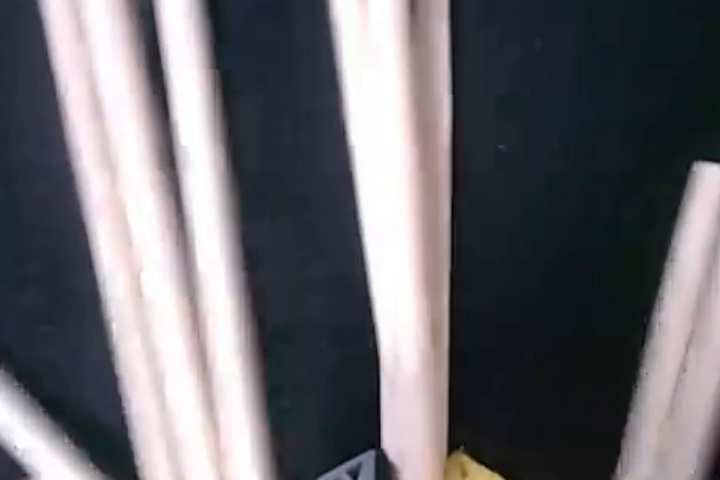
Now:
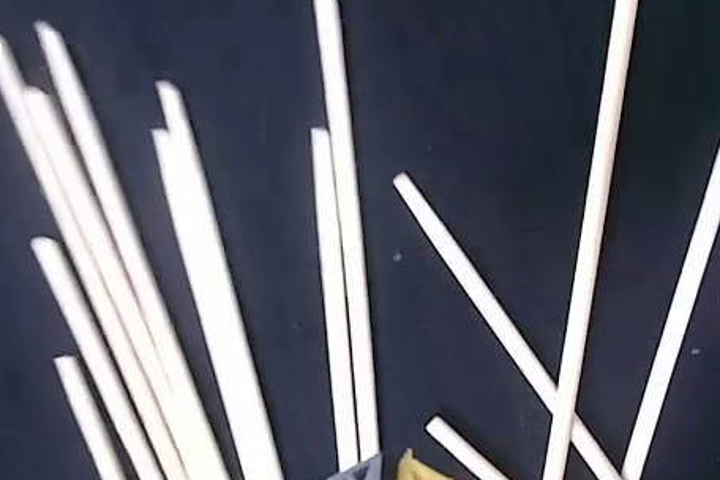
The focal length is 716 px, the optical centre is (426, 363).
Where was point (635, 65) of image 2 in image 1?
out of view
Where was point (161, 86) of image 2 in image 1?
out of view
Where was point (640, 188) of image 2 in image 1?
out of view
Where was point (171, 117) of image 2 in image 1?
out of view
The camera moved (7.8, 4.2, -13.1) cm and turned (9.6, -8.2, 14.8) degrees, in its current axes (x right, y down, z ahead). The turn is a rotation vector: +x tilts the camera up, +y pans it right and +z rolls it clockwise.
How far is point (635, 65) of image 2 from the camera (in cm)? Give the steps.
Match in image 1: out of view, so can't triangulate
Depth by eye ≈ 19.1 cm
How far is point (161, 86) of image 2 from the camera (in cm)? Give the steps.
Match in image 1: out of view, so can't triangulate
Depth by eye ≈ 20.1 cm
